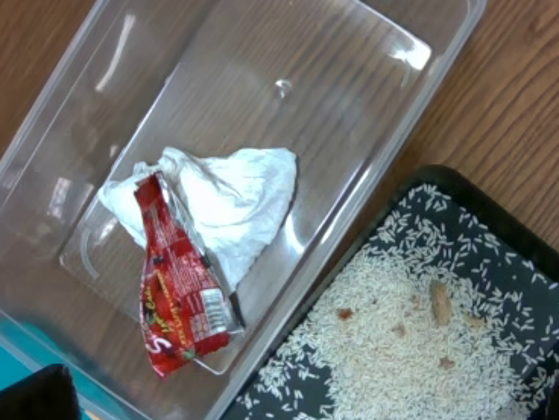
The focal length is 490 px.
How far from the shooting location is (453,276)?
1.125 feet

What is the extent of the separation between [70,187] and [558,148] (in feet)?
1.144

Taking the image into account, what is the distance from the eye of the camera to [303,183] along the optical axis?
36.5 cm

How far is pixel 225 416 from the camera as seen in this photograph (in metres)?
0.370

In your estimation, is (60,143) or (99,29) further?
(60,143)

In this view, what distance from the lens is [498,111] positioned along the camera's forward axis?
342 millimetres

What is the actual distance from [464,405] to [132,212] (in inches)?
10.73

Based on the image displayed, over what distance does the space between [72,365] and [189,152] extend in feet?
0.594

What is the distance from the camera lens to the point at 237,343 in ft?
1.212

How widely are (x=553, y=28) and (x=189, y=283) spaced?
31.4cm

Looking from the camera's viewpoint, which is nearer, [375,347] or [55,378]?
[55,378]

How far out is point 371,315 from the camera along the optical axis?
1.153ft

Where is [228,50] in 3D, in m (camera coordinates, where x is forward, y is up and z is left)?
(0.375, 0.119, 0.038)

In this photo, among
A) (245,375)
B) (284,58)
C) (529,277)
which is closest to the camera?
(245,375)

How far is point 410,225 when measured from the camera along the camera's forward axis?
34.8cm

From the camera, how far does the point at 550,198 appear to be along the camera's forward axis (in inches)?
13.24

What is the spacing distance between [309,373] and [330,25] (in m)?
0.256

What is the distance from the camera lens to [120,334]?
386 millimetres

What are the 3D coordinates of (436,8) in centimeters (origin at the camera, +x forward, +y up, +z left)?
(29.2, 12.2, -9.5)

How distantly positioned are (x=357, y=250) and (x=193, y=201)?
121 millimetres

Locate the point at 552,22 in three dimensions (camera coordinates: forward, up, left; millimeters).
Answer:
(337, 133, -194)

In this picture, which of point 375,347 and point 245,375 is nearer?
point 245,375

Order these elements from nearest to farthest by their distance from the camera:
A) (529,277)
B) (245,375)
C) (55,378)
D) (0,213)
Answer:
1. (55,378)
2. (245,375)
3. (0,213)
4. (529,277)
